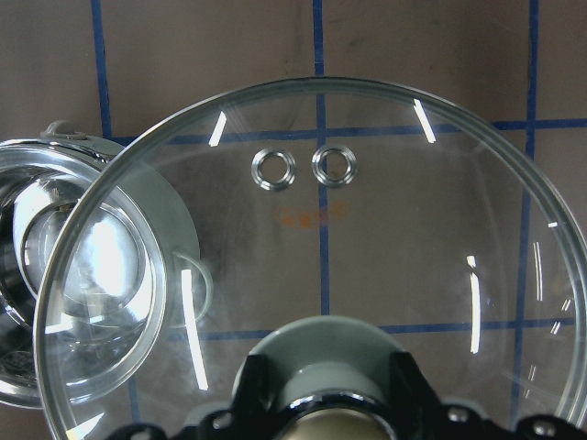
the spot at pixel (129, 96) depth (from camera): 471mm
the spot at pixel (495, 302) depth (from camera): 491mm
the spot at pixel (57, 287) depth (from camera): 191mm
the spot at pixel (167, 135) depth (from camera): 214mm
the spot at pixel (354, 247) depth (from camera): 518mm
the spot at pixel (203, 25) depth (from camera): 459mm
